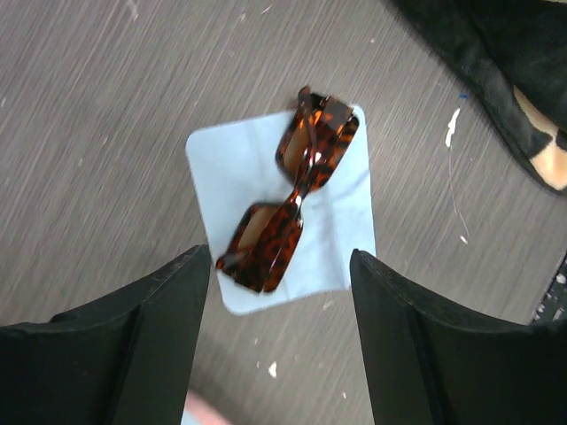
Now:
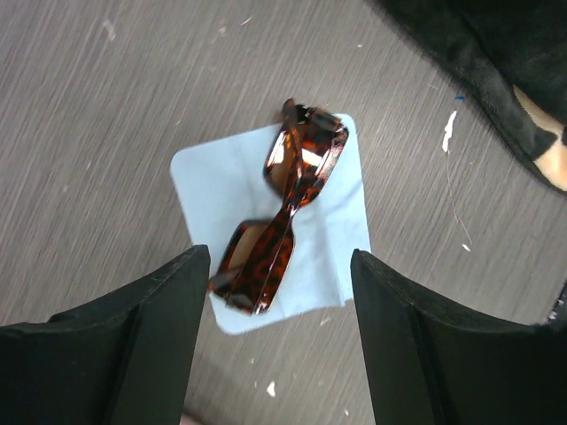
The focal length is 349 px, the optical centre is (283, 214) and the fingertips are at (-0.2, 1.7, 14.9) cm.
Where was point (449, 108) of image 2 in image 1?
[453, 105]
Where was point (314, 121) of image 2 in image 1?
[327, 109]
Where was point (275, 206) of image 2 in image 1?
[286, 190]
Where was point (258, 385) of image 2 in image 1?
[260, 365]
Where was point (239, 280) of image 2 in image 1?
[248, 260]
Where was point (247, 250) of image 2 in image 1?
[257, 231]
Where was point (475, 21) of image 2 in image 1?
[482, 23]
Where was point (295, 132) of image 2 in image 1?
[309, 118]
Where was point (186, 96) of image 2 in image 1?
[205, 78]
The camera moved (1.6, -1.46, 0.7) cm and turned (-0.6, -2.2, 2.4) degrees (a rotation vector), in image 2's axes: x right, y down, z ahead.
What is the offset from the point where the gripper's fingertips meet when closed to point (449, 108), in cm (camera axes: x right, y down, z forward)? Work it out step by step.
Match in image 1: (453, 105)
Lens distortion: small
With the camera's turn undone = (453, 105) rotated by (0.6, 2.2, -2.4) degrees = (466, 91)
Disparity in x = 466 - 449 = 17 px
Pixels from centre = 466 - 283 = 183 px
Depth = (focal length * move right - pixels from centre * move ahead) / disparity = (349 * 1.6 - 183 * 0.7) / 17 = (558.4 - 128.1) / 17 = 430.3 / 17 = 25.3 cm
Right of the camera: about 12.2 cm
Down from the camera: about -7.8 cm
Offset = (right, down, depth) - fingertips = (12.2, -7.8, 25.3) - (-0.2, 1.7, 14.9) = (12.4, -9.5, 10.4) cm
Would the fingertips close on that exact spot? no
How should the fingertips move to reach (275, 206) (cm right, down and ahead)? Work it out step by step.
Match in image 1: (286, 190)
Lens distortion: small
With the camera's turn undone = (286, 190) rotated by (0.6, 2.2, -2.4) degrees = (298, 186)
Disparity in x = 298 - 275 = 23 px
Pixels from centre = 298 - 283 = 15 px
Depth = (focal length * move right - pixels from centre * move ahead) / disparity = (349 * 1.6 - 15 * 0.7) / 23 = (558.4 - 10.5) / 23 = 547.9 / 23 = 23.8 cm
Right of the camera = (x - centre x) * depth / focal length = (275 - 283) * 23.8 / 349 = -0.5 cm
Down from the camera = (y - centre y) * depth / focal length = (206 - 214) * 23.8 / 349 = -0.5 cm
Offset = (right, down, depth) - fingertips = (-0.5, -0.5, 23.8) - (-0.2, 1.7, 14.9) = (-0.3, -2.2, 8.9) cm
Would the fingertips close on that exact spot? no
